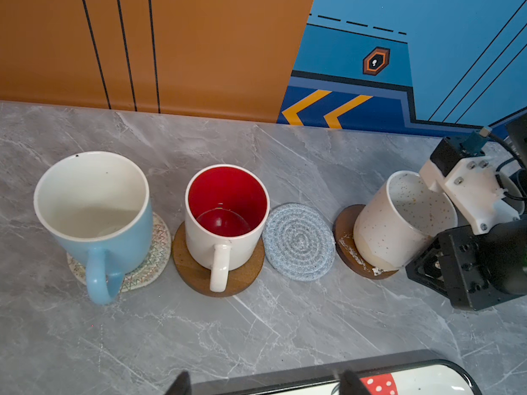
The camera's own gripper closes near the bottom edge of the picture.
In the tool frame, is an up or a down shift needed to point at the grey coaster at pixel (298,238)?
Down.
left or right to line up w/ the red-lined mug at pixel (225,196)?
Left.
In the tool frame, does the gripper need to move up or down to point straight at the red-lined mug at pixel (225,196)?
Down.
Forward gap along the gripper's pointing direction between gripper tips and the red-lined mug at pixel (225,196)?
About 25.5 cm.
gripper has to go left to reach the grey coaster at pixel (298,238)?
No.
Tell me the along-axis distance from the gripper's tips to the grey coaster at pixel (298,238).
About 27.5 cm.
